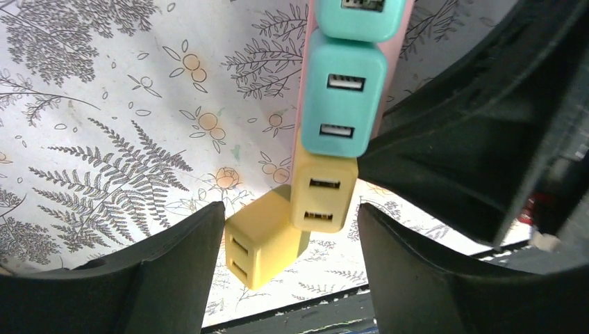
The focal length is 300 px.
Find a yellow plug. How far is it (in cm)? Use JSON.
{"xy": [267, 243], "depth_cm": 13.6}
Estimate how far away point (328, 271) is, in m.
0.27
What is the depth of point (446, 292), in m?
0.06
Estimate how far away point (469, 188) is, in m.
0.12
